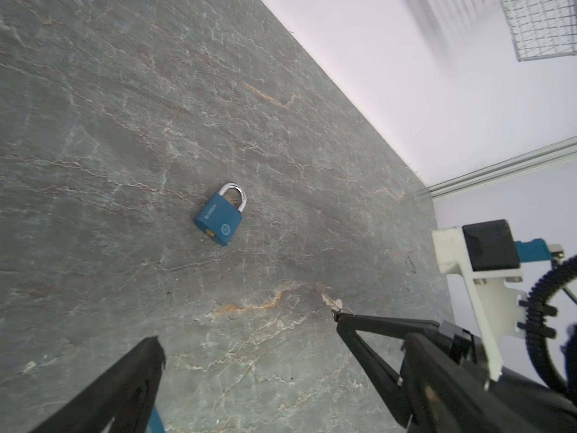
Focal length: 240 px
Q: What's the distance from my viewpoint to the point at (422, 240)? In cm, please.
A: The point at (422, 240) sits about 63.7 cm away.
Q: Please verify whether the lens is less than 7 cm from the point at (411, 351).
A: no
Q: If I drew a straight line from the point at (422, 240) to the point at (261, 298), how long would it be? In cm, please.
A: The distance is about 52.8 cm.
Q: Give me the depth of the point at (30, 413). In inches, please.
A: It's roughly 5.2 in from the lens.
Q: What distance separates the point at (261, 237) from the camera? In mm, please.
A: Roughly 279 mm from the viewpoint.
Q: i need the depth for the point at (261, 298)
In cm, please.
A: Estimated at 25.8 cm.
